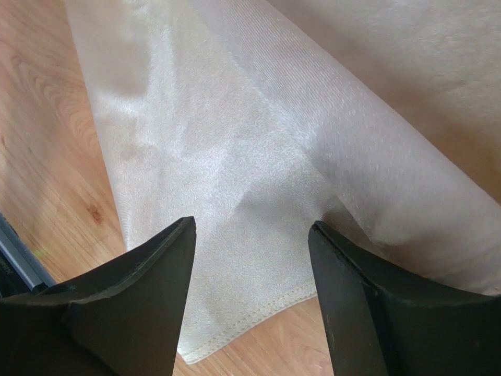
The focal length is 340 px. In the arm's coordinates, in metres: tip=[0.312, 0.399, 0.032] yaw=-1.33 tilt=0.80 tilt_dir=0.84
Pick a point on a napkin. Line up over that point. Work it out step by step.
Napkin: at (240, 156)
Spot straight below the gripper: (270, 216)
Offset right in the picture ≈ -0.016 m
Offset up in the picture ≈ 0.029 m
Picture right, in the arm's axes = (cos(yaw), sin(yaw)) = (cos(-1.33), sin(-1.33)) = (0.238, -0.971)
Picture up, in the arm's axes = (-sin(yaw), cos(yaw)) = (0.971, 0.238)
Move = offset right × picture right + offset up × picture up = -0.016 × (0.238, -0.971) + 0.029 × (0.971, 0.238) = (0.024, 0.022) m
Goal = tip + move = (0.312, 0.399) + (0.024, 0.022) = (0.336, 0.421) m
Distance to move = √(0.024² + 0.022²) = 0.033 m
Lined up to begin with (within 0.02 m)? 0.033 ≥ 0.02, so no
